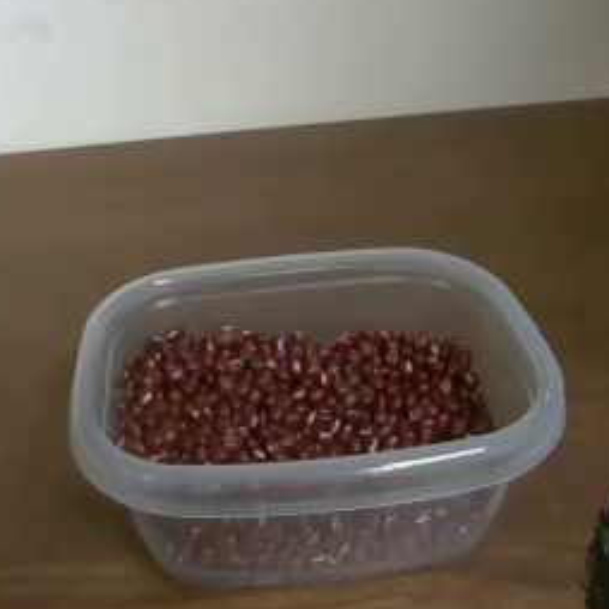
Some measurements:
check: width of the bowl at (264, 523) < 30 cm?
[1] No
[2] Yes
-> [2] Yes
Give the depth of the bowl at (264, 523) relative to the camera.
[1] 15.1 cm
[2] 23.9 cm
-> [2] 23.9 cm
